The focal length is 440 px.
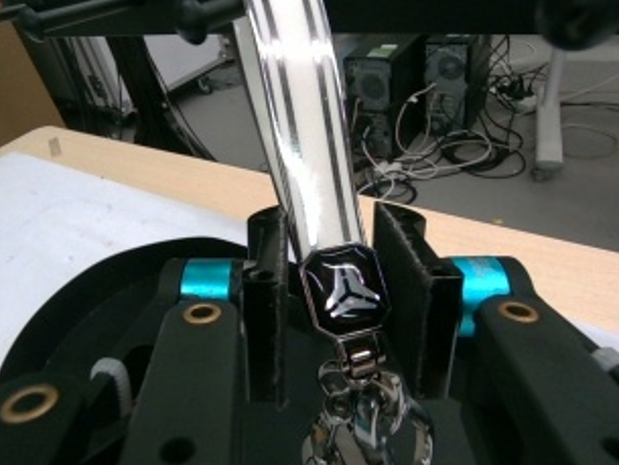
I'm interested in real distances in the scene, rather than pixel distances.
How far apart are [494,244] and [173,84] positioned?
233.8 cm

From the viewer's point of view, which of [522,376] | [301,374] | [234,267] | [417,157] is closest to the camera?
[522,376]

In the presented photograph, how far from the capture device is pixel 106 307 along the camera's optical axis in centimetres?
28.8

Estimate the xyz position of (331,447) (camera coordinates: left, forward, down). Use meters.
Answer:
(-0.004, 0.088, 0.043)

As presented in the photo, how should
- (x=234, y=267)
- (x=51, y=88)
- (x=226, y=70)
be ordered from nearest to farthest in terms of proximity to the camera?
(x=234, y=267) < (x=51, y=88) < (x=226, y=70)

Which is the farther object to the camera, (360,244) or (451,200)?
(451,200)

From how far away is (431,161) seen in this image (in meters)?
1.613

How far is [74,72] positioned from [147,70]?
206mm

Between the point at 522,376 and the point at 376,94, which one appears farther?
the point at 376,94

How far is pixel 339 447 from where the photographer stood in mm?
88

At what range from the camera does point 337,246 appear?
0.096 metres

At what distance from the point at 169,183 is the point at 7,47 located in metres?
1.694

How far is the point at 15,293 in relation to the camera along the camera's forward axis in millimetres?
317

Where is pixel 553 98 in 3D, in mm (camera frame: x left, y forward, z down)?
(-835, 1550, -462)

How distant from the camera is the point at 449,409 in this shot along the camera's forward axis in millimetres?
207

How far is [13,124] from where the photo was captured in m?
1.703

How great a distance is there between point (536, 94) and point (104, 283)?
1871mm

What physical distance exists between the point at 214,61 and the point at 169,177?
2.297m

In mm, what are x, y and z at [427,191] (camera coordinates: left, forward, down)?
(-388, 1487, -136)

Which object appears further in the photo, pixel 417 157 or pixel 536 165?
pixel 417 157

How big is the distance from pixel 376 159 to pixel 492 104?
1.969 feet

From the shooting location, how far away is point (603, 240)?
47.62 inches

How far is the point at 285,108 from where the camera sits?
0.310ft
